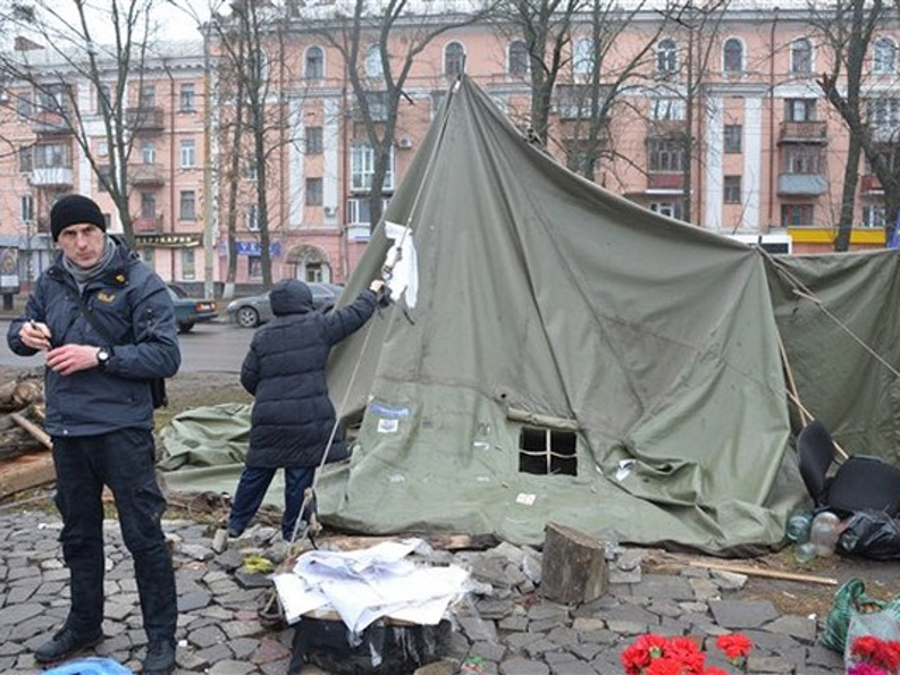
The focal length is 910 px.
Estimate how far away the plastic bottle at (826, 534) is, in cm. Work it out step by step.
Edge pixels: (826, 511), (826, 557)
Actual size ≈ 29.0 cm
Size in pixels = 557 - 511 = 46 px
Distance = focal length × actual size / size in pixels = 910 × 29.0 / 46 = 573.7 cm
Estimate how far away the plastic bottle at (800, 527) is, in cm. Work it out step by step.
Edge pixels: (799, 511), (799, 544)
Actual size ≈ 21.8 cm
Size in pixels = 544 - 511 = 33 px
Distance = focal length × actual size / size in pixels = 910 × 21.8 / 33 = 601.2 cm
